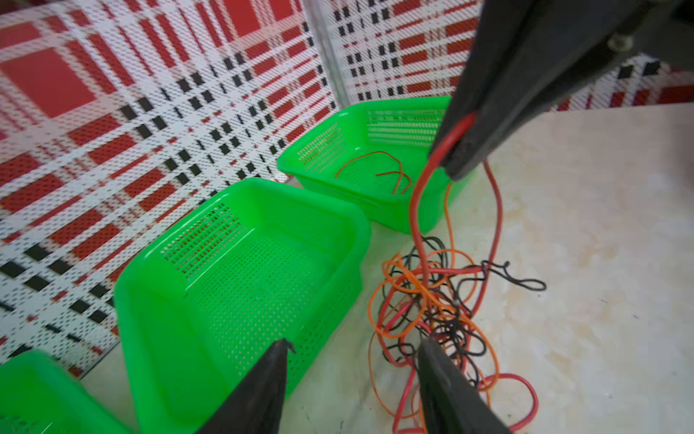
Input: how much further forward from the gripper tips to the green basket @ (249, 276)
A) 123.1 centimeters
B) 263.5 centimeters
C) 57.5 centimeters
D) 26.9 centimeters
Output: D) 26.9 centimeters
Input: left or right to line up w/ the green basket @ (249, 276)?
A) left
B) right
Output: A) left
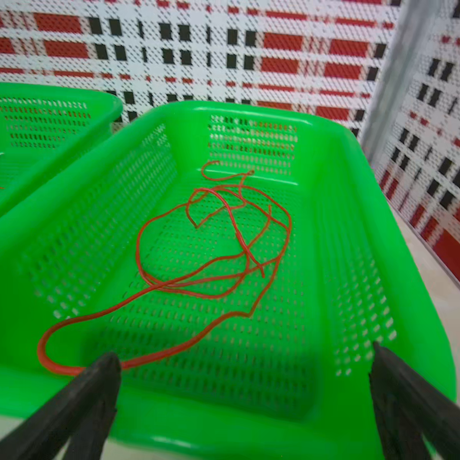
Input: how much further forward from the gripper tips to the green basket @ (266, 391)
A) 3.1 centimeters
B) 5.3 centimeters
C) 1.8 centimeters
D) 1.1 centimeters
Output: B) 5.3 centimeters
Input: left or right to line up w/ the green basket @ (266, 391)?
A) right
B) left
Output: A) right
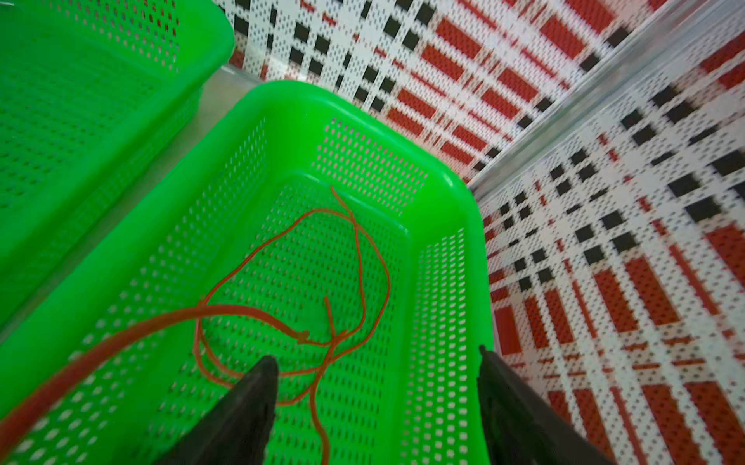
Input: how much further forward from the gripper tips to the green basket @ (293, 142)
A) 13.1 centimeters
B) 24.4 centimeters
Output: B) 24.4 centimeters
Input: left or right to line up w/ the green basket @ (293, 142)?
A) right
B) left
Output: B) left
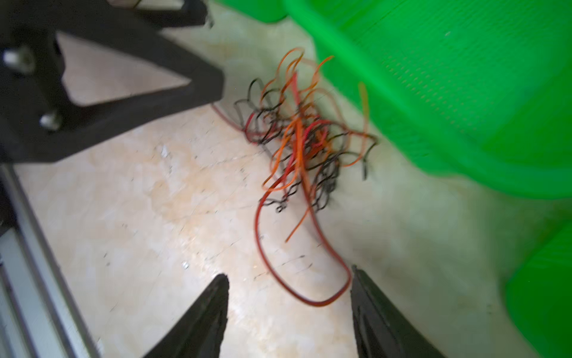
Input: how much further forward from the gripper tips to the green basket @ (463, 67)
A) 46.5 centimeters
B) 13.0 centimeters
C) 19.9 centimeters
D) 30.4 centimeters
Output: C) 19.9 centimeters
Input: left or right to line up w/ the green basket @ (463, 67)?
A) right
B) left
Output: A) right
